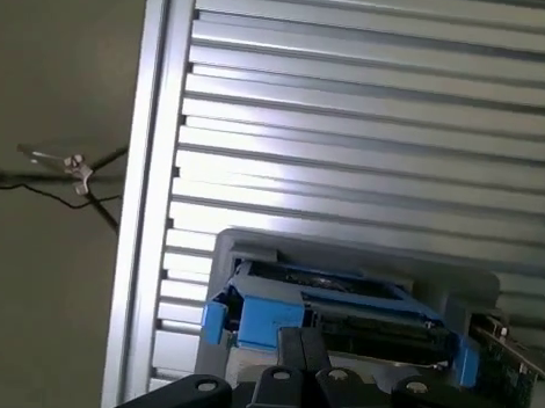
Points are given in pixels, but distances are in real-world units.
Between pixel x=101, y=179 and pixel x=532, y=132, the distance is 990 mm.
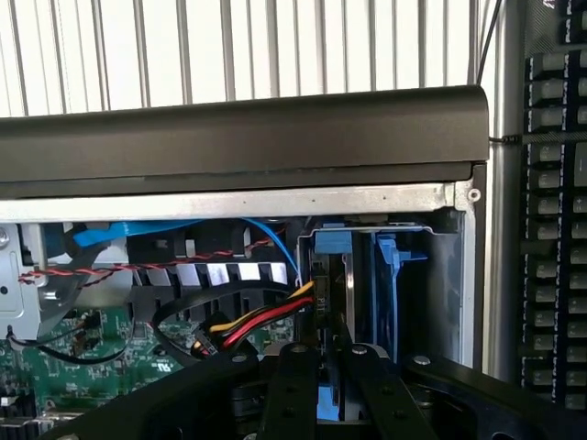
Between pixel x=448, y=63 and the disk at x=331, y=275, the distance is 236 mm.
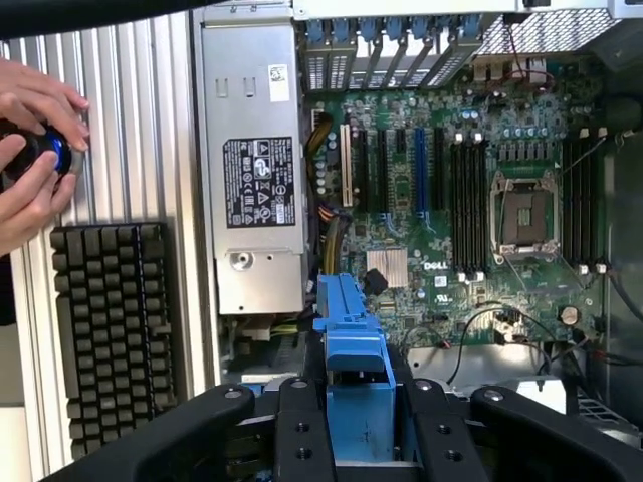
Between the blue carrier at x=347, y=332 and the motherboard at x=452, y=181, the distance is 349 mm.
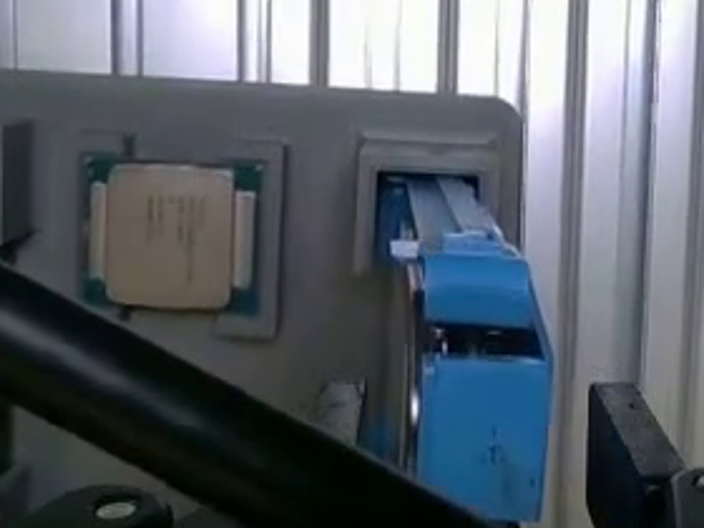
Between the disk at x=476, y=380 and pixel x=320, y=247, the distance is 157 mm.
